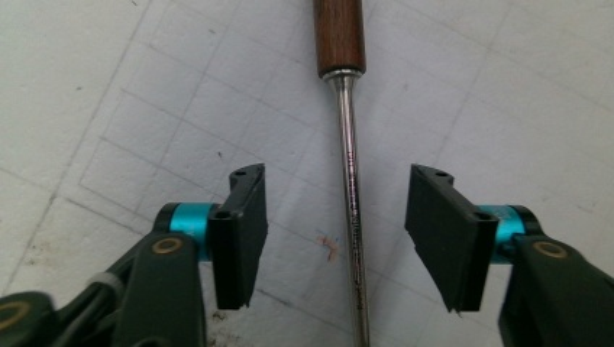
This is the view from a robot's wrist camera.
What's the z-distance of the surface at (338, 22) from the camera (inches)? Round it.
It's about 4 in away.
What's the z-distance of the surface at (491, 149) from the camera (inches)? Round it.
It's about 5 in away.
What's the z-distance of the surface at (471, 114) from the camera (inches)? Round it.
It's about 5 in away.
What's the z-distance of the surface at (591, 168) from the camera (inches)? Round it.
It's about 5 in away.
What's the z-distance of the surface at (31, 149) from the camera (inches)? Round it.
It's about 5 in away.
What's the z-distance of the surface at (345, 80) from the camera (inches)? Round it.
It's about 4 in away.
